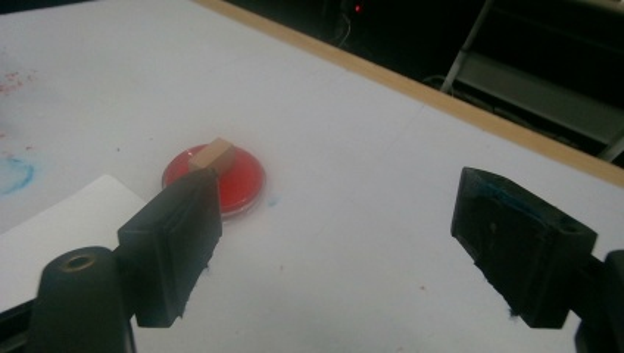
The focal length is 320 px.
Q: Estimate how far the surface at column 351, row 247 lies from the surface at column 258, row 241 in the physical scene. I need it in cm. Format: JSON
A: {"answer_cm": 7.0}
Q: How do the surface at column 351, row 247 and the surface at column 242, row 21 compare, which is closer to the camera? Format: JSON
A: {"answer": "surface at column 351, row 247"}
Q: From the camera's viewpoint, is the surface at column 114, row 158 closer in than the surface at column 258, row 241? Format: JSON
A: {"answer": false}
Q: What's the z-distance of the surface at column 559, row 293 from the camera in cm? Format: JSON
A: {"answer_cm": 6.5}
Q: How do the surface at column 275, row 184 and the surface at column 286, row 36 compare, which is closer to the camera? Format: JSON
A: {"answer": "surface at column 275, row 184"}
